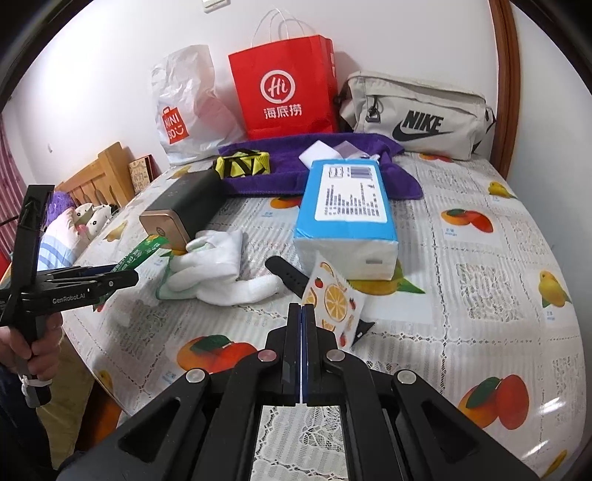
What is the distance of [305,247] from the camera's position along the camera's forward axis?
195 mm

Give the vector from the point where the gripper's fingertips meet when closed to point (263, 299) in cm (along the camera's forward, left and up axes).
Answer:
(8.4, 3.7, -1.0)

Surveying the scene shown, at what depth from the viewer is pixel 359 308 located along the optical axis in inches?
7.18

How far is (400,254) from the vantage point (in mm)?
232

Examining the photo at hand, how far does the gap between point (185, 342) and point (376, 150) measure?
1.278 ft

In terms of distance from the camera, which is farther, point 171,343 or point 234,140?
point 234,140

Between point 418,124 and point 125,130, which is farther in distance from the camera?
point 125,130

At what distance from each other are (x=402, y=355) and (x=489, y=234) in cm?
21.8

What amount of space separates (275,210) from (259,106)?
0.339m

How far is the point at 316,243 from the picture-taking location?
0.620ft

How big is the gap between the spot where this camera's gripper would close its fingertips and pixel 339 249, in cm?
7.8

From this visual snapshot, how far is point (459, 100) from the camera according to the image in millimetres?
329

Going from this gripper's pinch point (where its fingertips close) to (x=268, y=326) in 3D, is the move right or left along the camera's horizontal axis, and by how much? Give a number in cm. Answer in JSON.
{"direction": "left", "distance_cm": 3.0}

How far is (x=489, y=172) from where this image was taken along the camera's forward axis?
35.7 cm

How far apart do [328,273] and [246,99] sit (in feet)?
1.708

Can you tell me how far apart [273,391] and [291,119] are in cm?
54.6

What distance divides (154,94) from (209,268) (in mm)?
551

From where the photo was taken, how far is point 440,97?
0.342m

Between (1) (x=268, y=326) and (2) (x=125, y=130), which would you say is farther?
(2) (x=125, y=130)

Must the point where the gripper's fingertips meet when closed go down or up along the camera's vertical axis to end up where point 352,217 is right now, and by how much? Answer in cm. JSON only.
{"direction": "up", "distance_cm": 6.6}

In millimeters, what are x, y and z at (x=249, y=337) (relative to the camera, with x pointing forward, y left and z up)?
(187, 45, -76)

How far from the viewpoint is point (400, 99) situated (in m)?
0.369

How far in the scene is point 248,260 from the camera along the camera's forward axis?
25.7 cm

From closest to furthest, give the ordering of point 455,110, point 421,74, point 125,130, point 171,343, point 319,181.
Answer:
point 171,343, point 319,181, point 455,110, point 421,74, point 125,130

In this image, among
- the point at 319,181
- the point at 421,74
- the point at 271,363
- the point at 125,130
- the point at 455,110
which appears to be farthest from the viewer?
the point at 125,130

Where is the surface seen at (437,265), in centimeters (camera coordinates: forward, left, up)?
(21.3, -14.6, -1.5)

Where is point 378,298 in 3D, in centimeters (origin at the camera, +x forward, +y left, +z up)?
(19.7, -7.1, -4.3)
